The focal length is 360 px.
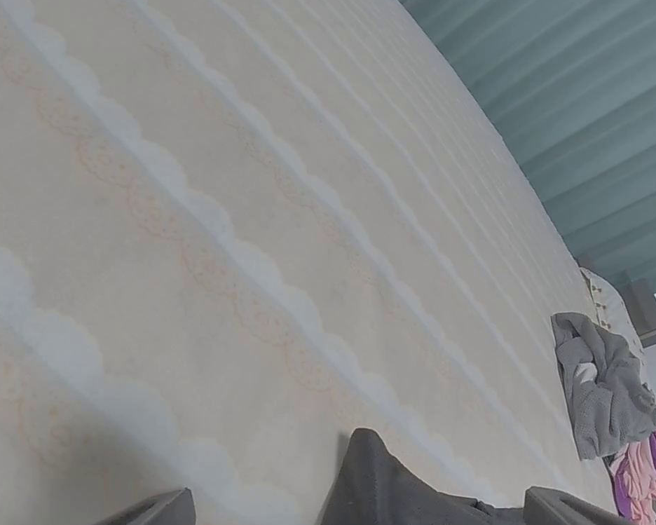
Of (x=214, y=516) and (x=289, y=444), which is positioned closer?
(x=214, y=516)

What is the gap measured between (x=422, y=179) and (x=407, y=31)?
64.5 cm

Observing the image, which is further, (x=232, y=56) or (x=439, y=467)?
(x=232, y=56)

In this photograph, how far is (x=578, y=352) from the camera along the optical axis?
1.395 ft

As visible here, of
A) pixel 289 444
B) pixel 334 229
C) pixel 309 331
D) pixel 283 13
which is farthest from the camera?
pixel 283 13

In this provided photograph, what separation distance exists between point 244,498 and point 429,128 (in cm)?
46.1

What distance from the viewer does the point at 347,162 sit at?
250 mm

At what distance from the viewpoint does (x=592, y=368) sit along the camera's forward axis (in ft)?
1.336

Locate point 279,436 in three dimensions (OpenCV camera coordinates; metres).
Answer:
(-0.018, 0.062, 0.122)

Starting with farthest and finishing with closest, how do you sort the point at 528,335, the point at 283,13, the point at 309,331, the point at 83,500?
the point at 528,335
the point at 283,13
the point at 309,331
the point at 83,500

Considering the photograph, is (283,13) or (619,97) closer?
(283,13)

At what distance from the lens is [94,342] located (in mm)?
97

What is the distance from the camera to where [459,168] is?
0.468 meters

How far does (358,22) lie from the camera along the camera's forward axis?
483mm

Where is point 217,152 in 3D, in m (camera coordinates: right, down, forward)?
(-0.052, -0.052, 0.169)

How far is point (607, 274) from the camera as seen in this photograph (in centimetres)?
144.4

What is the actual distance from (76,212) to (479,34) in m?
1.514

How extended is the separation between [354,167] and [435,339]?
13.0cm

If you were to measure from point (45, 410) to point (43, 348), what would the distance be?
1.7cm

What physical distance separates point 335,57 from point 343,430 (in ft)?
1.092

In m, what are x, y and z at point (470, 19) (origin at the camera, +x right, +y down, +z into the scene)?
(0.502, -0.919, 1.183)

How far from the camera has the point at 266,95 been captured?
0.221 m

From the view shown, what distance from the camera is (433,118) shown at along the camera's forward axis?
0.498 metres
